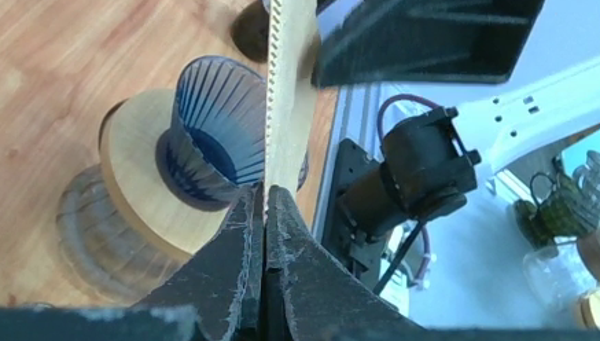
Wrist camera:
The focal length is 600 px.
distance from the point at <113, 128> to the point at <430, 198> in cm? 30 cm
Estimate the distance between the camera and the point at <448, 278>. Give it in cm. 70 cm
What's nearer the camera in this picture, the point at <430, 198> or the point at <113, 128>? the point at <113, 128>
From the camera, how far is the point at <13, 128> in cm? 41 cm
What's the distance between the point at <13, 128> and the point at <448, 278> in cm? 50 cm
Find which of the point at <177, 65> and the point at <66, 112> lies farther from the camera. the point at <177, 65>
